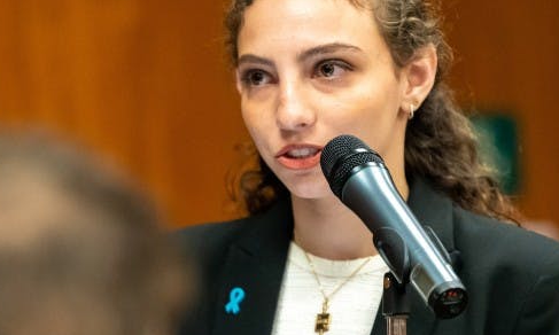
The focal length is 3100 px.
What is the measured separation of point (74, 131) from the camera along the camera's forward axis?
418 inches

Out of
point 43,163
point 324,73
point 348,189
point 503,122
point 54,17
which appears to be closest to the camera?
point 43,163

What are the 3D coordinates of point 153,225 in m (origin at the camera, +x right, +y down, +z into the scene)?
(-0.11, 0.05, 2.60)

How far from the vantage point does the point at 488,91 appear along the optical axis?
14551 millimetres

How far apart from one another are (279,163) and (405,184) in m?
0.49

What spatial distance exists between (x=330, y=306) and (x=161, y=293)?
334 centimetres

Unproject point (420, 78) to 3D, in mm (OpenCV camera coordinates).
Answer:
(280, -177, 6161)

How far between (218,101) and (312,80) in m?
5.74

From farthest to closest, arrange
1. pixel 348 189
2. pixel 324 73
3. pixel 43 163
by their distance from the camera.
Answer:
1. pixel 324 73
2. pixel 348 189
3. pixel 43 163

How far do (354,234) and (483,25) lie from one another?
867 cm

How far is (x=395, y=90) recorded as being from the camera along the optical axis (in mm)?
5969

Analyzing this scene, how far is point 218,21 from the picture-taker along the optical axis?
11.4m

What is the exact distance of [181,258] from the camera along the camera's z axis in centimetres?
269

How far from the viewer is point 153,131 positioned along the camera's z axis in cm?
1108

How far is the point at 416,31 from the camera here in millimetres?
6061

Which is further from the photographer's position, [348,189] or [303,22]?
[303,22]

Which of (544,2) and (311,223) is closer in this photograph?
(311,223)

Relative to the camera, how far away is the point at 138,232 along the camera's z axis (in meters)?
2.56

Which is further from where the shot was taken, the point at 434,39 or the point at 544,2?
the point at 544,2

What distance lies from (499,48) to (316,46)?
8957 millimetres

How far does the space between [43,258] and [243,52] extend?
11.6 ft

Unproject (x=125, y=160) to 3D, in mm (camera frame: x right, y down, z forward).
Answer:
(-542, -26, 10921)

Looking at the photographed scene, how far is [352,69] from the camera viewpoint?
5.78 m
